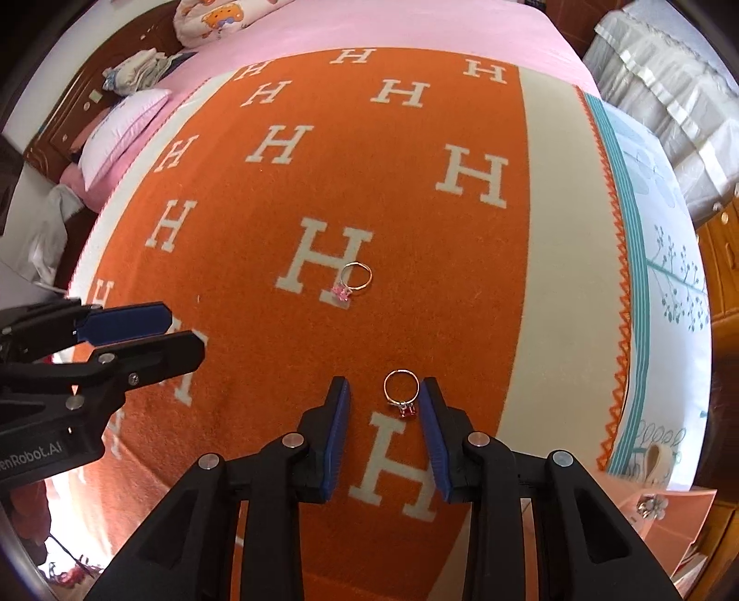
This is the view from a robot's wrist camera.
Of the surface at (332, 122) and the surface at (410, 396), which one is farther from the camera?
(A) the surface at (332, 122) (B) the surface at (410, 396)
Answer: A
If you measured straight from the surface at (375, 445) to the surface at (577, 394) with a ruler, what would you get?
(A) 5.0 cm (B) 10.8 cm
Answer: B
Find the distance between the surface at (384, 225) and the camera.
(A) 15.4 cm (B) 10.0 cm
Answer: A
